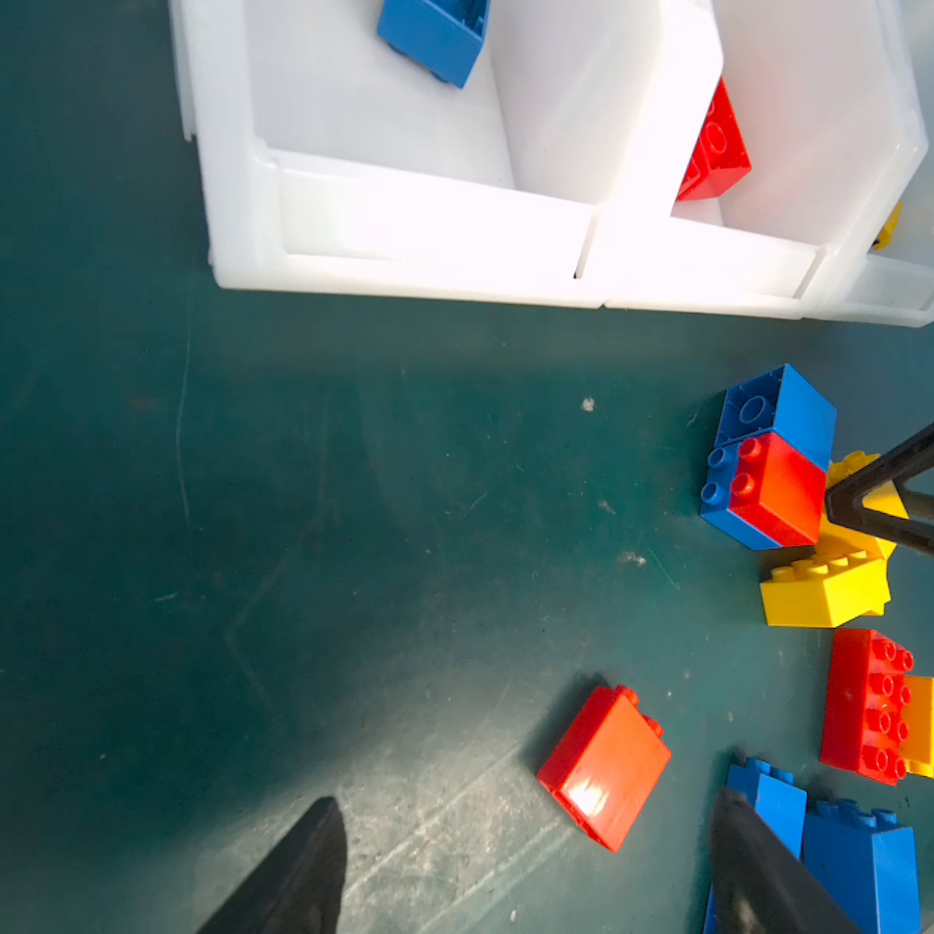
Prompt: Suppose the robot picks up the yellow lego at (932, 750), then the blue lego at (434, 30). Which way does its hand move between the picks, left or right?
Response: left

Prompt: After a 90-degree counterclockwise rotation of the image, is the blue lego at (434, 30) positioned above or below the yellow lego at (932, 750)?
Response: below

